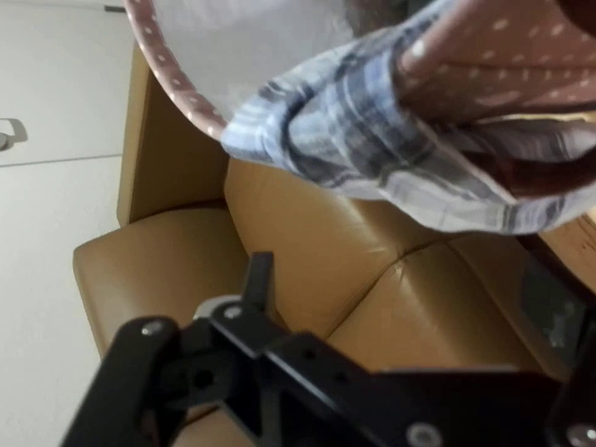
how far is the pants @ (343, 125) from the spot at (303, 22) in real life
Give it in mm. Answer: 265 millimeters.
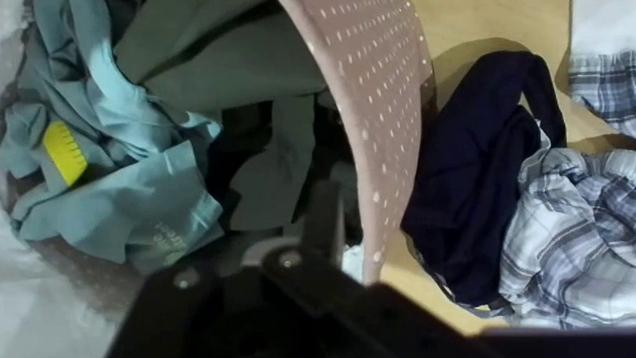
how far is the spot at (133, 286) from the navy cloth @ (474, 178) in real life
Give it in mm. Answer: 351 millimeters.
